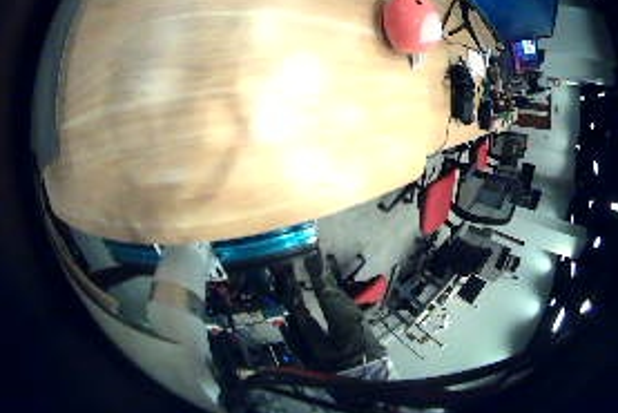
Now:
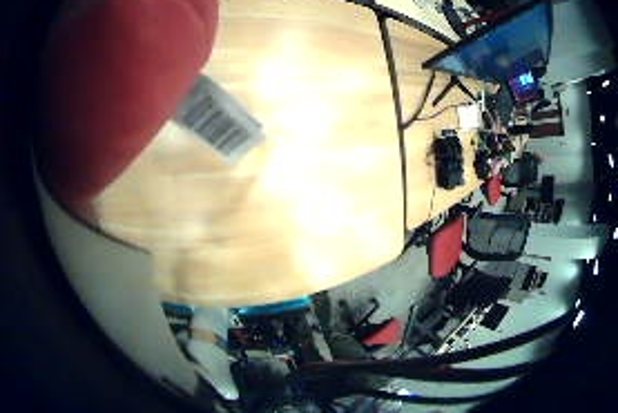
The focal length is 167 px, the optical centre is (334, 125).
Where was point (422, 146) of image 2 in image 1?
[440, 67]
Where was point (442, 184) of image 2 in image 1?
[456, 112]
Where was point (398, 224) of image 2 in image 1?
[421, 136]
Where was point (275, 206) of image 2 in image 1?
[296, 66]
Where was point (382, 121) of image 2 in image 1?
hidden
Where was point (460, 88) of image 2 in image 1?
[470, 34]
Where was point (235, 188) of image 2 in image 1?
[245, 33]
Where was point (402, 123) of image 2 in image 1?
hidden
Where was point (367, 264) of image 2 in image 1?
[391, 180]
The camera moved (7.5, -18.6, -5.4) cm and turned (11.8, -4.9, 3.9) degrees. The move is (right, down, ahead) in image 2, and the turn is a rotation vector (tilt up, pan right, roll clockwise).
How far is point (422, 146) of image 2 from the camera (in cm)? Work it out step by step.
In image 1: (440, 67)
Lens distortion: too large to triangulate
Depth by eye ≈ 52.4 cm
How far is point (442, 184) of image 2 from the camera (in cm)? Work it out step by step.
In image 1: (456, 112)
Lens distortion: too large to triangulate
Depth by eye ≈ 51.8 cm
